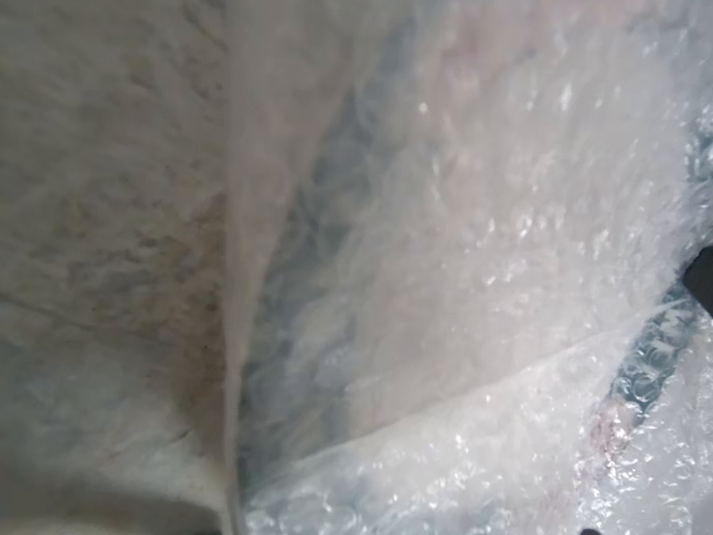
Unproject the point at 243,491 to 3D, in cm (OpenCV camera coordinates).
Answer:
(-2.2, 4.3, 9.2)

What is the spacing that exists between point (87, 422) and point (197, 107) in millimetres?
47

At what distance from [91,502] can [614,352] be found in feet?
0.484

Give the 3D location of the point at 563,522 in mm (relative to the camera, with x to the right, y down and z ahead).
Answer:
(84, 97, 168)

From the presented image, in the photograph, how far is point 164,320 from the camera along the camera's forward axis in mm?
72

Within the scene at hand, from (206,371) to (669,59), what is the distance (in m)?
0.116

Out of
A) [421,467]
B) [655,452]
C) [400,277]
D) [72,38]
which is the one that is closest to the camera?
[72,38]

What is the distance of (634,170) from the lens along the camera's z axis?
10.2 cm

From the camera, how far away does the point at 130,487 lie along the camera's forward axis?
0.079 m

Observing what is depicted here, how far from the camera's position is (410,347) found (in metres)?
0.099

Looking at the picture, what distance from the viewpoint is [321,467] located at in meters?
0.100

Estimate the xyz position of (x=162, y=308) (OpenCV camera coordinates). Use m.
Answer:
(-0.029, 0.006, 0.071)

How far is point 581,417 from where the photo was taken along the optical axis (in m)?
0.148

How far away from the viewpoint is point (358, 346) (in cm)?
9.3

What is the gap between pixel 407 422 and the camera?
10.9cm

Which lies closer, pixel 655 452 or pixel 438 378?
pixel 438 378

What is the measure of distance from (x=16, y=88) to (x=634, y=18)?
0.103m

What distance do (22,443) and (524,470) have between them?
0.134 metres

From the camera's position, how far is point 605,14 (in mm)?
82

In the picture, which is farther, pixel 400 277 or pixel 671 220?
pixel 671 220

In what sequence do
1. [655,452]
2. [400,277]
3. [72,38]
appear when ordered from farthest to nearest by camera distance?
1. [655,452]
2. [400,277]
3. [72,38]

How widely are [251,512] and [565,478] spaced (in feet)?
0.403

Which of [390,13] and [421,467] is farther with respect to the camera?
[421,467]
